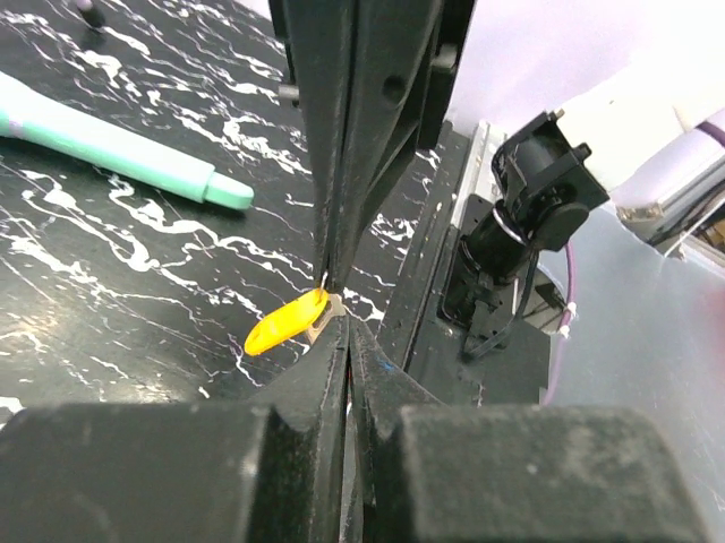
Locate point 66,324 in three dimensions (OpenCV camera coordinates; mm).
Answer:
(-176, 30, 269)

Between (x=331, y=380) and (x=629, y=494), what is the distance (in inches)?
2.60

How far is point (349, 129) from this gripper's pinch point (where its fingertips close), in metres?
0.07

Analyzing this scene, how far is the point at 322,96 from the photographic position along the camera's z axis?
15.2cm

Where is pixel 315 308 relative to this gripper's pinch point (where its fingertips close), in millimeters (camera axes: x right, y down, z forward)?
(-13, -5, 24)

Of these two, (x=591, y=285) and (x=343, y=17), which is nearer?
(x=343, y=17)

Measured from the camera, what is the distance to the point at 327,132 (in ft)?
0.52

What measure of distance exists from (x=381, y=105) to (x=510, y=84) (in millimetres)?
534

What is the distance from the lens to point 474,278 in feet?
1.41

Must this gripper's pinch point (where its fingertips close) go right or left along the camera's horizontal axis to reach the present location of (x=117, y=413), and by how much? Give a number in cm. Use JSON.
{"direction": "left", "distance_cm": 1.6}

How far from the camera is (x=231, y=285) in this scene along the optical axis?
0.33m

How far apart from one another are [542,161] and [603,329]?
22.6 cm

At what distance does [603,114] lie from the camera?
12.69 inches

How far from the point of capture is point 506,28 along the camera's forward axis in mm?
555

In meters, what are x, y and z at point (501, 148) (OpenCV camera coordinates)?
(0.127, -0.109, 0.382)

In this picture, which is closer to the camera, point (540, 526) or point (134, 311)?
point (540, 526)

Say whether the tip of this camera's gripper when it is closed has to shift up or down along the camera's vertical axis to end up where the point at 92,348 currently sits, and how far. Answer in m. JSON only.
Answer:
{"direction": "down", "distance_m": 0.027}

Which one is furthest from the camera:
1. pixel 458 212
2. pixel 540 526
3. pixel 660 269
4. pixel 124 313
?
pixel 660 269

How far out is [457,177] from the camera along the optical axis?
548mm

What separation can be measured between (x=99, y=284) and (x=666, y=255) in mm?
705

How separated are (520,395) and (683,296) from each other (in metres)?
0.37

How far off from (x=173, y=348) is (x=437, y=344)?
0.682 feet

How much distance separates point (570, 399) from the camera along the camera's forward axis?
40.4 centimetres

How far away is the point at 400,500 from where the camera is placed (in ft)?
0.12

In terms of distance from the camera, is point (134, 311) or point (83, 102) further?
point (83, 102)

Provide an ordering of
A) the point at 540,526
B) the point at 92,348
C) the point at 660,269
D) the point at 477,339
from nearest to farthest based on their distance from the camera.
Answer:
the point at 540,526
the point at 92,348
the point at 477,339
the point at 660,269

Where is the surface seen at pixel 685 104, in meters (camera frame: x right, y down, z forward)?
(0.228, -0.117, 0.301)
